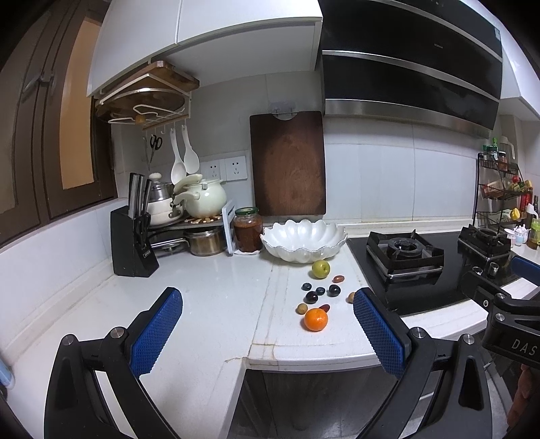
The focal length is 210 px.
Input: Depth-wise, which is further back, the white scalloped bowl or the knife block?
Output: The white scalloped bowl.
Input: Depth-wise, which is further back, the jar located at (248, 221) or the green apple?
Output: The jar.
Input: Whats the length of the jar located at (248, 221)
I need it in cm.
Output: 15.5 cm.
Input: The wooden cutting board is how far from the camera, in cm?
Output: 71.0 cm.
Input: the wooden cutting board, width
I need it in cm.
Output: 26.4 cm.
